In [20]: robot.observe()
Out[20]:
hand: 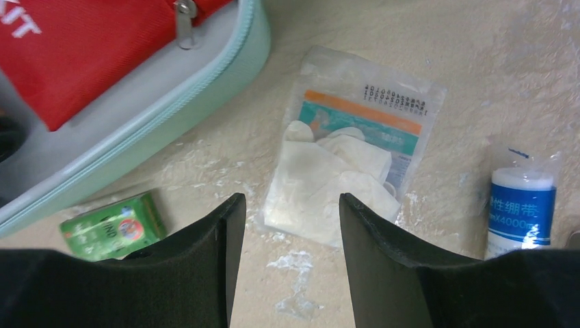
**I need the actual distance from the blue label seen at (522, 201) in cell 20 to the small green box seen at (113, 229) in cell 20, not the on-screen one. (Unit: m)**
~0.254 m

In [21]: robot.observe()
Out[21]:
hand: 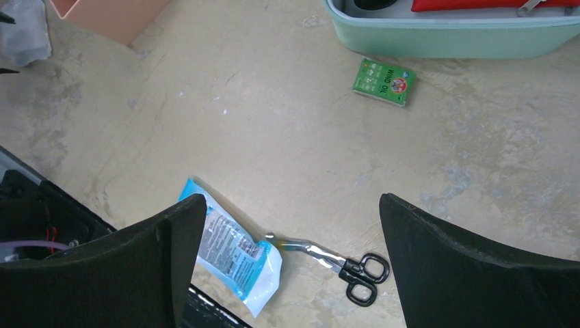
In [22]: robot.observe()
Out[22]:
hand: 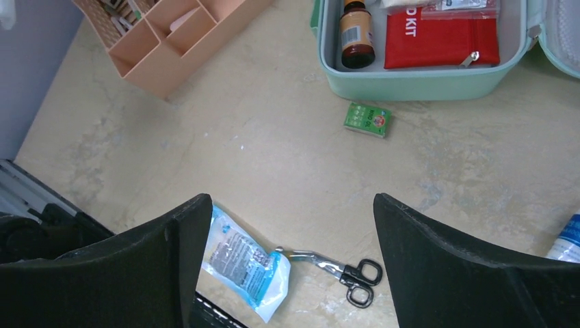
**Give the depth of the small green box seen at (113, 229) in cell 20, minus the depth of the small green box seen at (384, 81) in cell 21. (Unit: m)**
-0.115 m

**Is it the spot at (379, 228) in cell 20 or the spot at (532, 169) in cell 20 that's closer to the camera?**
the spot at (379, 228) in cell 20

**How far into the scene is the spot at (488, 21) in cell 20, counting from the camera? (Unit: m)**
~0.184 m

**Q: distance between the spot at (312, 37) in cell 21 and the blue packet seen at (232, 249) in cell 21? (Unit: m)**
~0.268 m

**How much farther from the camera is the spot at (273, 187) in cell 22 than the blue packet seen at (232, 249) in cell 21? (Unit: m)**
0.084 m

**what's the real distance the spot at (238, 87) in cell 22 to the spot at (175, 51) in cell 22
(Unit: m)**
~0.109 m

